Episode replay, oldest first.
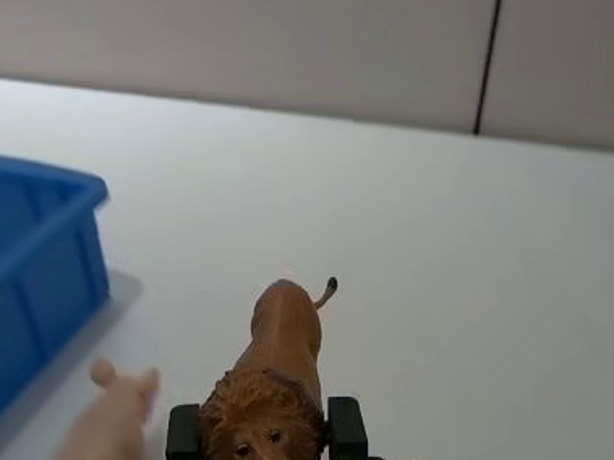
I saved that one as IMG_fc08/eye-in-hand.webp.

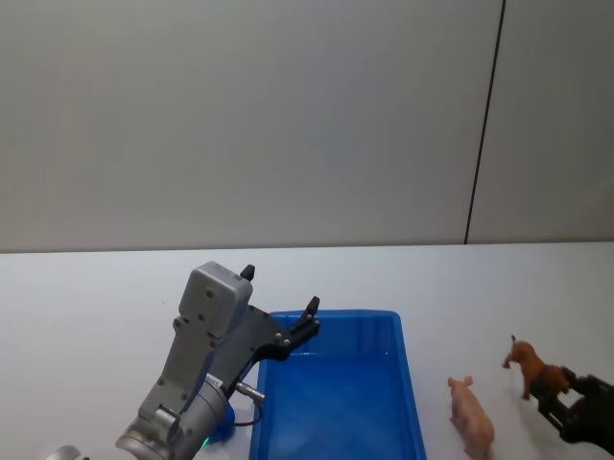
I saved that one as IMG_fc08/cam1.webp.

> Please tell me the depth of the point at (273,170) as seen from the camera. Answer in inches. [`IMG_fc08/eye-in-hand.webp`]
18.8 inches.
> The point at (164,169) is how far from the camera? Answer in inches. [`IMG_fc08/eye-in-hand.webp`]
19.0 inches.
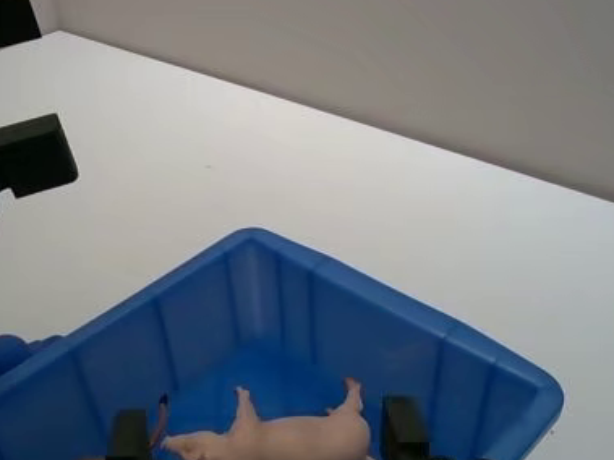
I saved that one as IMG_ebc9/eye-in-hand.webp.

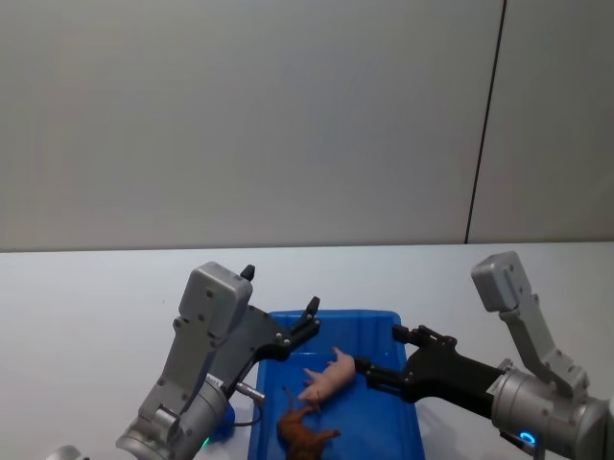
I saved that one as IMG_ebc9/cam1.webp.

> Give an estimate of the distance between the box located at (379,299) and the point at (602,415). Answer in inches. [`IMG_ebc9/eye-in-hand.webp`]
5.2 inches.
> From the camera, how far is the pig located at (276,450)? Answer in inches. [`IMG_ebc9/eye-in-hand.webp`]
11.1 inches.
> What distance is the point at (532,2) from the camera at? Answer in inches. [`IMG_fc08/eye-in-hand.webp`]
18.4 inches.
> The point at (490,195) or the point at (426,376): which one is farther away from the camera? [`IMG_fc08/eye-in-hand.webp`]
The point at (490,195).
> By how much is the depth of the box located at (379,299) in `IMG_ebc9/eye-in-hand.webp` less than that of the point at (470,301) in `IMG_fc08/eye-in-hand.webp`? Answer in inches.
2.3 inches.
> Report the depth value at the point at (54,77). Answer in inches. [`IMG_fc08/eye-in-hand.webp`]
24.6 inches.
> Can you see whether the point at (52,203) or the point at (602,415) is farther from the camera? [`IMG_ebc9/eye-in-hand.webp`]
The point at (52,203).
